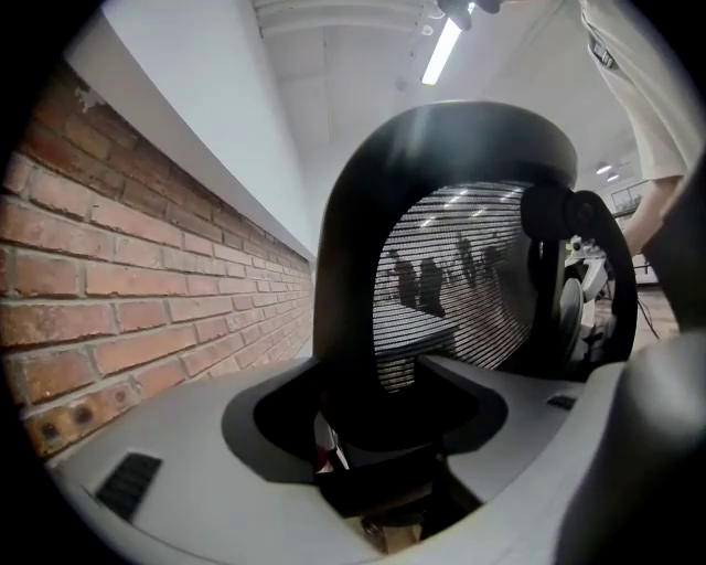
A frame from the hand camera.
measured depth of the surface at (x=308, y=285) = 59.8 inches
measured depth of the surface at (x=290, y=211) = 37.9 inches
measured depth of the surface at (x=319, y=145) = 75.5 inches
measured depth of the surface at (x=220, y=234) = 17.4 inches
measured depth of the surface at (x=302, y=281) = 53.8 inches
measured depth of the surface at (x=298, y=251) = 48.1 inches
